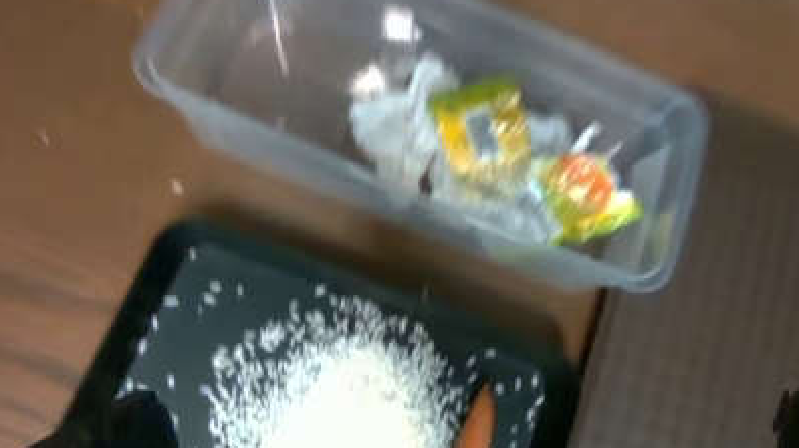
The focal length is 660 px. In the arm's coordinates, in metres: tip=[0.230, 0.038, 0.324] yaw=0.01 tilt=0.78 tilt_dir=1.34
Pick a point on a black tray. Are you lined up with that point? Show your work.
Black tray: pixel (184, 301)
Spot straight below the gripper: (342, 397)
Error right in the image ≈ -0.099 m
Error up in the image ≈ 0.055 m
Image right, in the arm's axes = (cos(yaw), sin(yaw)) = (cos(0.01), sin(0.01)) = (1.000, 0.010)
Image up, in the arm's axes = (-sin(yaw), cos(yaw)) = (-0.010, 1.000)
Move = error right × image right + error up × image up = -0.099 × (1.000, 0.010) + 0.055 × (-0.010, 1.000) = (-0.100, 0.054) m
Target = tip + move = (0.230, 0.038) + (-0.100, 0.054) = (0.130, 0.092) m
Length of the move = √((-0.100)² + 0.054²) = 0.114 m
Lined up (within 0.02 m)? 0.114 ≥ 0.02, so no
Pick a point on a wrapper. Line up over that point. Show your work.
Wrapper: pixel (483, 132)
Spot straight below the gripper: (342, 397)
Error right in the image ≈ 0.071 m
Error up in the image ≈ 0.156 m
Image right, in the arm's axes = (cos(yaw), sin(yaw)) = (cos(0.01), sin(0.01)) = (1.000, 0.010)
Image up, in the arm's axes = (-sin(yaw), cos(yaw)) = (-0.010, 1.000)
Move = error right × image right + error up × image up = 0.071 × (1.000, 0.010) + 0.156 × (-0.010, 1.000) = (0.069, 0.157) m
Target = tip + move = (0.230, 0.038) + (0.069, 0.157) = (0.299, 0.195) m
Length of the move = √(0.069² + 0.157²) = 0.171 m
Lined up already (within 0.02 m)? 0.171 ≥ 0.02, so no
